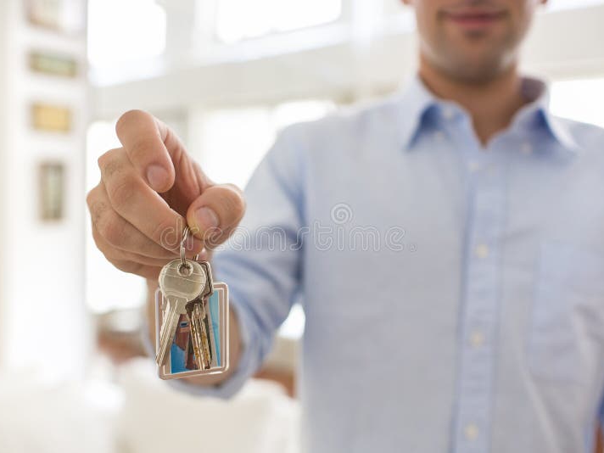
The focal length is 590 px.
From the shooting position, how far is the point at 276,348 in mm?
1486

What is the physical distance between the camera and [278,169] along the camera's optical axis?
0.55 meters

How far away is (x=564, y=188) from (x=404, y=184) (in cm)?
15

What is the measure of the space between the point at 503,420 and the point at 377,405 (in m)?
0.11

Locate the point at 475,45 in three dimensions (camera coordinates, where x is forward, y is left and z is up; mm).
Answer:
(510, -150, 157)

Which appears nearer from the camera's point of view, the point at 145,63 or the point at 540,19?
the point at 145,63

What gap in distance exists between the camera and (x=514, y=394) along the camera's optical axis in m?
0.54

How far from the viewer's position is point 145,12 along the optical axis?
36 cm

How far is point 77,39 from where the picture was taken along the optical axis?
1.33 m

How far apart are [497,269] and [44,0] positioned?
156cm

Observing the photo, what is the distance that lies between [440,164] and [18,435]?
1.19m

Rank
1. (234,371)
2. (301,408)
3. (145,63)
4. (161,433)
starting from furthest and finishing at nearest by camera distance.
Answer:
1. (161,433)
2. (301,408)
3. (234,371)
4. (145,63)

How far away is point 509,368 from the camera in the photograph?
0.54 metres

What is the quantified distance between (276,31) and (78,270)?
171cm

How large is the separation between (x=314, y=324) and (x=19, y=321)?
157 centimetres

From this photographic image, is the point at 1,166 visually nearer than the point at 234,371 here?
No

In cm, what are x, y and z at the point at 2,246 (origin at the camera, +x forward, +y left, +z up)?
(178, 92, -6)

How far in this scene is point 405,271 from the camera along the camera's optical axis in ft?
1.76

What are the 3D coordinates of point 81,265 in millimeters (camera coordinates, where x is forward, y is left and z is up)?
(1907, 725, -127)

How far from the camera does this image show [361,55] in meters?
0.47

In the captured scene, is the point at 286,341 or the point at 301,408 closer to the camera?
the point at 301,408

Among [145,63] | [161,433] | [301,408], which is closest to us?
[145,63]

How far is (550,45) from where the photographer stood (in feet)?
3.52
